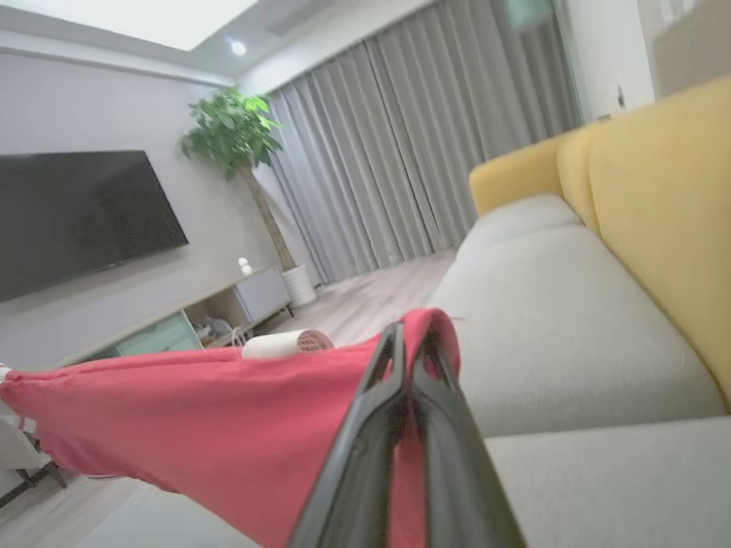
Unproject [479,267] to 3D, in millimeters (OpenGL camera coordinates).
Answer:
(380, 22, -1227)

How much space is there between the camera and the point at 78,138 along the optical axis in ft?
8.273

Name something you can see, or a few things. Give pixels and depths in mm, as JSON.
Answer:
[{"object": "wall television", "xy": [47, 213], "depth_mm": 2183}, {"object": "red cloth", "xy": [222, 411], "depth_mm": 138}, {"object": "potted plant", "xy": [233, 137], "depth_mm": 3251}, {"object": "low cabinet", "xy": [222, 319], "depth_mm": 2928}]

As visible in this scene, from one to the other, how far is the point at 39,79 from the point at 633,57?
125.29 inches

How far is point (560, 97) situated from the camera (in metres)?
2.992

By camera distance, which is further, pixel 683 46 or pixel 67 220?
pixel 67 220

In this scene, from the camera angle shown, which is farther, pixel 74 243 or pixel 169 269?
pixel 169 269

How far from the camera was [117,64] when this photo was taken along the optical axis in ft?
9.348

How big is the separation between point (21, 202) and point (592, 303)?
8.729 feet

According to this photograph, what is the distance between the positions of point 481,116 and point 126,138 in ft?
8.910

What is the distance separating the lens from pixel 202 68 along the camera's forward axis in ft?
11.678

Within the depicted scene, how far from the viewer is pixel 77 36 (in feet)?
8.537

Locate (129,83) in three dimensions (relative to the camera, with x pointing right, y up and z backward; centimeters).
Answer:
(-169.7, 137.2, -295.1)

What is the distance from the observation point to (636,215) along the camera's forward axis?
76.6cm

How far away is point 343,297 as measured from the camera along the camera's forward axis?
3349 mm

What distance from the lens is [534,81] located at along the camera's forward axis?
3036 millimetres

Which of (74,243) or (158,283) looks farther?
(158,283)

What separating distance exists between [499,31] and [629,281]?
3037mm
